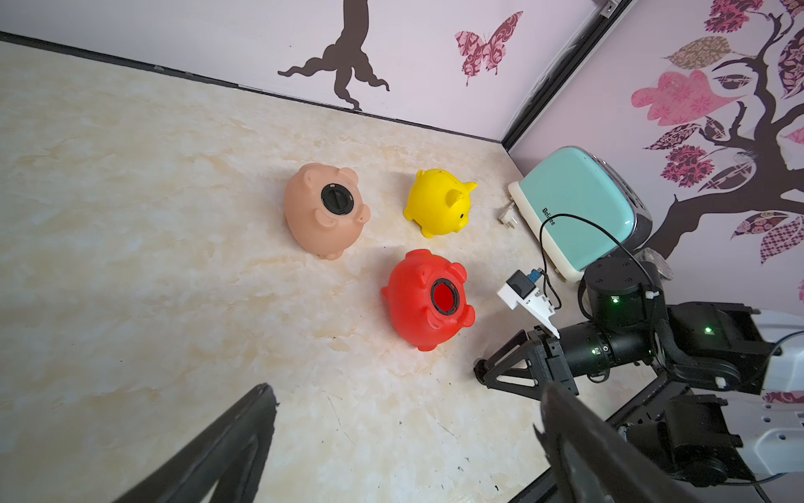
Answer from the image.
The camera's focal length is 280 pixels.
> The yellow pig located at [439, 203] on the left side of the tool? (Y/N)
N
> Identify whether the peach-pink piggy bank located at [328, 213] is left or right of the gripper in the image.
Left
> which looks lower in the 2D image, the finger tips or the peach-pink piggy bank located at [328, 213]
The finger tips
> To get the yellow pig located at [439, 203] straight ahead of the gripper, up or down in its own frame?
Down
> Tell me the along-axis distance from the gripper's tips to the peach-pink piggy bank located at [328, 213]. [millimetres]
Approximately 259 mm
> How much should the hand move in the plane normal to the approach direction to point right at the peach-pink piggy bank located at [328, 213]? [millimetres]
94 mm to the left, then 40 mm down
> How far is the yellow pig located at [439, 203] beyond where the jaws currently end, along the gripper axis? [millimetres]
Approximately 389 mm
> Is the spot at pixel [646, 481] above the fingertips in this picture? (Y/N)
N
